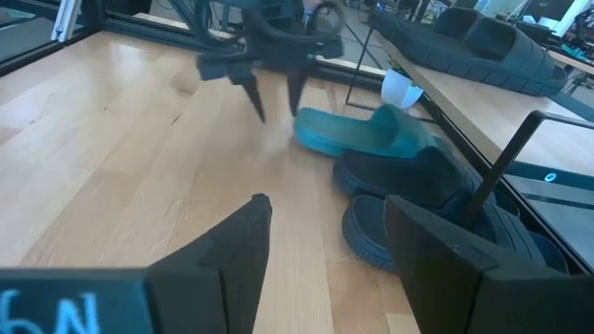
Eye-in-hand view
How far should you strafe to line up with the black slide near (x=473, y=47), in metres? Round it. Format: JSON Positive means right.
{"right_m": 0.22}
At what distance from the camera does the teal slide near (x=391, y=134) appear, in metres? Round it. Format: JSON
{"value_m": 0.47}
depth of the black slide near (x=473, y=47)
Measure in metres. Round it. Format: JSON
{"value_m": 0.40}
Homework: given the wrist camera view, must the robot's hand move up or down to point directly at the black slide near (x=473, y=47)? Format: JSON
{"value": "up"}
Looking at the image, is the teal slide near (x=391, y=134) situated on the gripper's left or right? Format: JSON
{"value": "right"}
